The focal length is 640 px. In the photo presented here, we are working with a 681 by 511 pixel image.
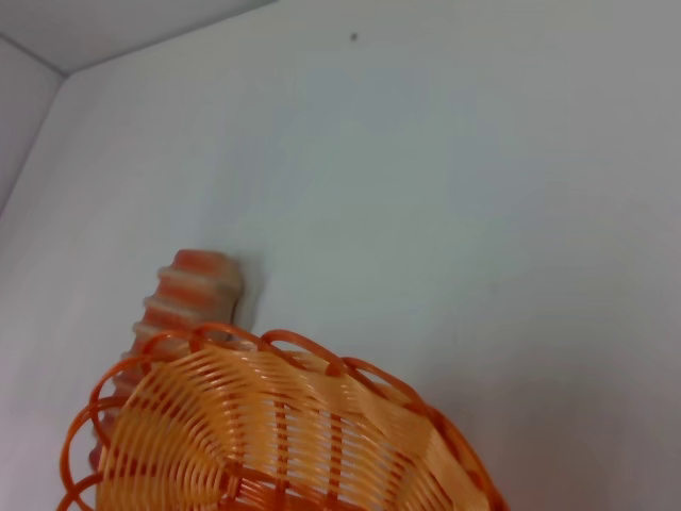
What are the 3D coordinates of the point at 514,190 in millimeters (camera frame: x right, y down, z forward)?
(76, -31, 294)

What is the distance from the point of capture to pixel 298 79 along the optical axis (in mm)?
451

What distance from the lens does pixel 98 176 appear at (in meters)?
0.617

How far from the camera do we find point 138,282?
1.605 feet

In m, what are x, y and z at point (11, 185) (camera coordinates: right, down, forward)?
(-0.401, -0.085, 0.776)

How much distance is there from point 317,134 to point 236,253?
9.3cm

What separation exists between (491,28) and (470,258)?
5.25 inches

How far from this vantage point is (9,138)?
2.534ft

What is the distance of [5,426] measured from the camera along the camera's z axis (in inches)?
21.36

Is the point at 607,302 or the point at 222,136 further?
the point at 222,136

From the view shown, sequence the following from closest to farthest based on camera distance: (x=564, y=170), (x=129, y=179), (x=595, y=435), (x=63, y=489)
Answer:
(x=595, y=435) < (x=564, y=170) < (x=63, y=489) < (x=129, y=179)

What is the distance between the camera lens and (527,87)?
31.2cm

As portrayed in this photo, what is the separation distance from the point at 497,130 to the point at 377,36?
134 millimetres

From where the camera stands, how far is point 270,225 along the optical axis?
407mm

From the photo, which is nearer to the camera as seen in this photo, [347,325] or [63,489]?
[347,325]

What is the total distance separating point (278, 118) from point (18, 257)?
1.251ft

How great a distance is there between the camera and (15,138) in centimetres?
77.7

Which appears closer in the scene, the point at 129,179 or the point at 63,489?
the point at 63,489

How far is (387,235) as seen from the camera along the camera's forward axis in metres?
0.335

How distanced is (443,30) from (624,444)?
247 millimetres

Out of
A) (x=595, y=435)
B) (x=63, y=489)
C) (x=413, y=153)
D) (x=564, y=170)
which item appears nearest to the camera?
(x=595, y=435)

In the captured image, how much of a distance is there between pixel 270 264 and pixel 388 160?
97 millimetres

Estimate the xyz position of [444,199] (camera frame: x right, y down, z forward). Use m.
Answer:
(0.048, -0.029, 0.319)
